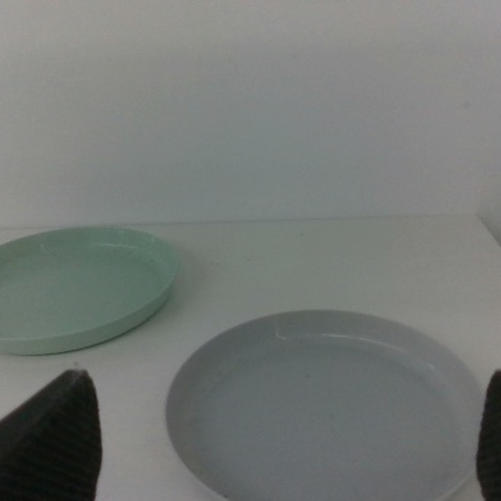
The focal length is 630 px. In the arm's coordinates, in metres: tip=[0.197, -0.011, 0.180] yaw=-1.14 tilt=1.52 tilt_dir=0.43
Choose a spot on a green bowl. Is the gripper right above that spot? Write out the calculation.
Green bowl: pixel (61, 290)
Going straight down, the gripper lands: below the picture
Error right in the picture ≈ -0.179 m
Error up in the picture ≈ 0.383 m
Picture right, in the arm's axes = (cos(yaw), sin(yaw)) = (cos(-1.14), sin(-1.14)) = (0.418, -0.909)
Picture up, in the arm's axes = (-sin(yaw), cos(yaw)) = (0.909, 0.418)
Move = error right * picture right + error up * picture up = -0.179 * (0.418, -0.909) + 0.383 * (0.909, 0.418) = (0.273, 0.323) m
Target = tip + move = (0.197, -0.011) + (0.273, 0.323) = (0.470, 0.312) m
Length of the move = sqrt(0.273^2 + 0.323^2) = 0.423 m
Lined up (within 0.02 m)? 0.423 >= 0.02, so no
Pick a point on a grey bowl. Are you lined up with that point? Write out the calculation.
Grey bowl: pixel (324, 404)
Going straight down, the gripper lands: below the picture
Error right in the picture ≈ 0.029 m
Error up in the picture ≈ 0.226 m
Picture right, in the arm's axes = (cos(yaw), sin(yaw)) = (cos(-1.14), sin(-1.14)) = (0.418, -0.909)
Picture up, in the arm's axes = (-sin(yaw), cos(yaw)) = (0.909, 0.418)
Move = error right * picture right + error up * picture up = 0.029 * (0.418, -0.909) + 0.226 * (0.909, 0.418) = (0.218, 0.068) m
Target = tip + move = (0.197, -0.011) + (0.218, 0.068) = (0.415, 0.057) m
Length of the move = sqrt(0.218^2 + 0.068^2) = 0.228 m
Lined up (within 0.02 m)? 0.228 >= 0.02, so no
